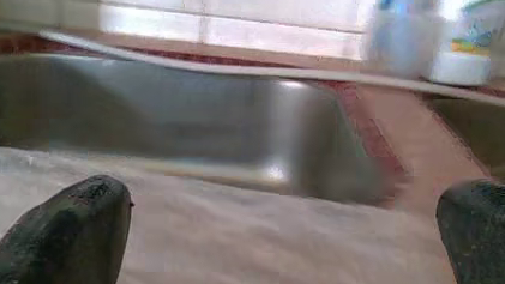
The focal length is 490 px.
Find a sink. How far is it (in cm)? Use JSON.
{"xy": [157, 122], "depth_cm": 59.4}
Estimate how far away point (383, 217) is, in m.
0.250
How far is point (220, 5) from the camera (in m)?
0.618
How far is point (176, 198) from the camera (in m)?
0.237
